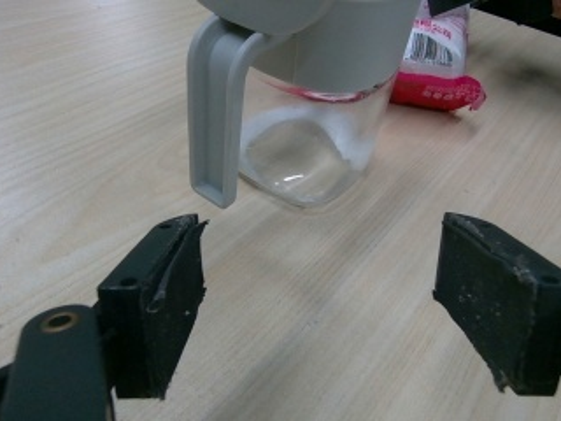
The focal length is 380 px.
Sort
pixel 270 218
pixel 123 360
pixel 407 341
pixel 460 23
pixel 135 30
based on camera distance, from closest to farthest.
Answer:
pixel 123 360 → pixel 407 341 → pixel 270 218 → pixel 460 23 → pixel 135 30

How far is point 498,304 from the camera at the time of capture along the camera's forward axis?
0.248ft

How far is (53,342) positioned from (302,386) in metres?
0.10

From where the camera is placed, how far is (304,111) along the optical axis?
0.16 metres

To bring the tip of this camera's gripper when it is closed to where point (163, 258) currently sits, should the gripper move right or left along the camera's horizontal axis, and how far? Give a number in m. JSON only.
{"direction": "left", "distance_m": 0.036}

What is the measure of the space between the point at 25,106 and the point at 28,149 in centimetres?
4.8

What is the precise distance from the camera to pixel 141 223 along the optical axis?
0.19m

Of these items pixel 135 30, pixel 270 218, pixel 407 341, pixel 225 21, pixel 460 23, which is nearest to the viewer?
pixel 225 21

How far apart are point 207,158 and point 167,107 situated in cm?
12.3

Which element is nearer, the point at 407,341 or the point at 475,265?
the point at 475,265

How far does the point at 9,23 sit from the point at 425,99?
341 mm

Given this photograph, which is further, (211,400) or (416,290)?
(416,290)

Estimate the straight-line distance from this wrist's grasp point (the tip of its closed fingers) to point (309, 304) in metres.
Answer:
0.06

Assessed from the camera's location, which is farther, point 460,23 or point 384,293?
point 460,23

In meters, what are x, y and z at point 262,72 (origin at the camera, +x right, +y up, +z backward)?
(-0.007, 0.056, -0.154)

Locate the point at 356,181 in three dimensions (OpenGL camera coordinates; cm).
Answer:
(4.4, 1.7, -21.8)

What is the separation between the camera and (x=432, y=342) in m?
0.15

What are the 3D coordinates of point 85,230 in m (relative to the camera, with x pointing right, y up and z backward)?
(-0.091, -0.009, -0.180)

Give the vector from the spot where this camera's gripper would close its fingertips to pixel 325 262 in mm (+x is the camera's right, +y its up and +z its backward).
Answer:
(8, -17, -65)

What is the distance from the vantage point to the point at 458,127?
0.27 meters

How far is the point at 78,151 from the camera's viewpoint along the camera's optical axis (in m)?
0.22

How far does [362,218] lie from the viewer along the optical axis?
0.20 meters

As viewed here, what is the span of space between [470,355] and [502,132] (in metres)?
0.18

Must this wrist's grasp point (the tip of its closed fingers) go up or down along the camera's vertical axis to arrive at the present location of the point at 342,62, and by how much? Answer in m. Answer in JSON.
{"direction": "up", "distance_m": 0.062}

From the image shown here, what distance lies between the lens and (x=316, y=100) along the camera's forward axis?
0.16m

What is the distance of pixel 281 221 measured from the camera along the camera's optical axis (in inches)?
7.59

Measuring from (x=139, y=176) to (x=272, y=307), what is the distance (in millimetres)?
106
